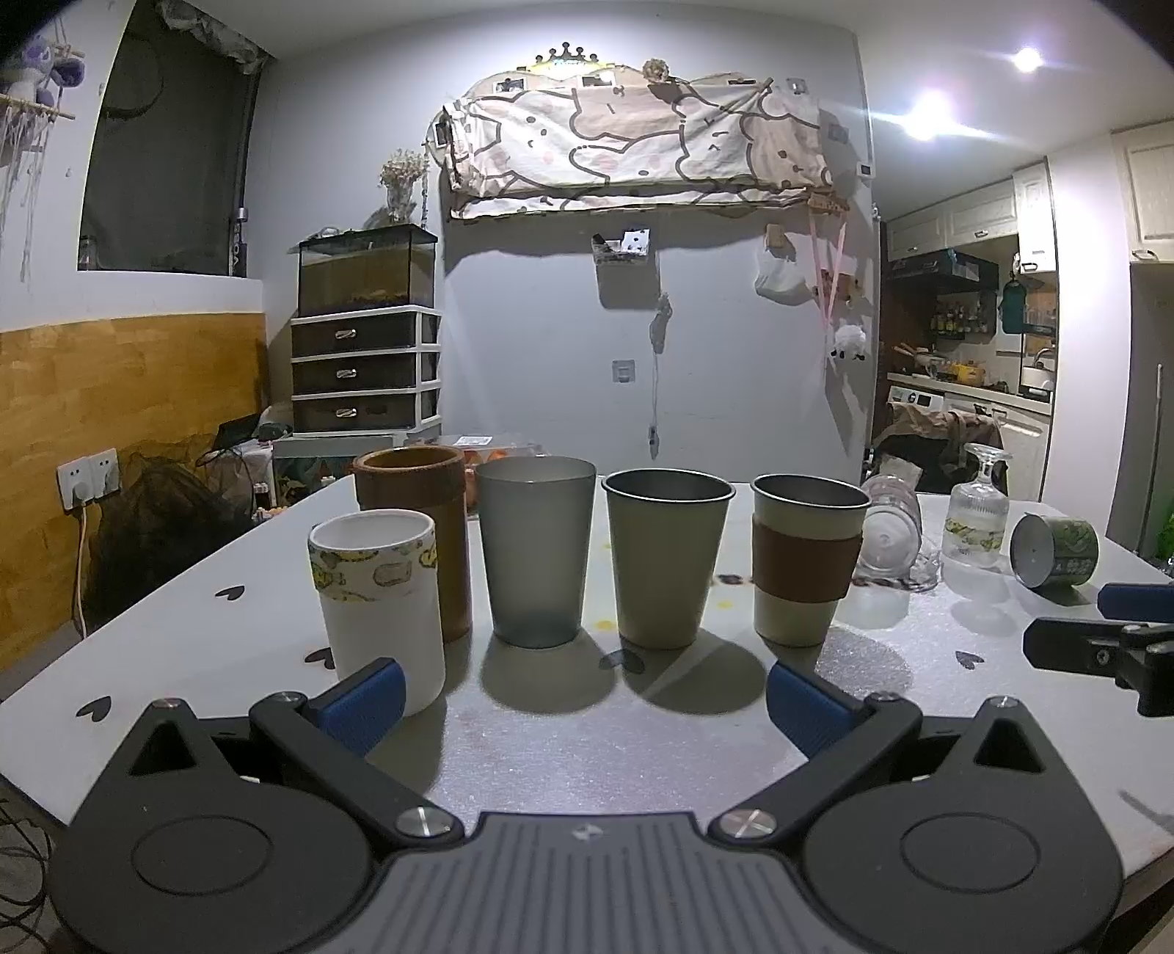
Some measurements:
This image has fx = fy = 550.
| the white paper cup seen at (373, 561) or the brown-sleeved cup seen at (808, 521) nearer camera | The white paper cup. |
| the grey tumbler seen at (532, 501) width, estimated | 0.065m. |
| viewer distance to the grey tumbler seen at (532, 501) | 0.314m. |
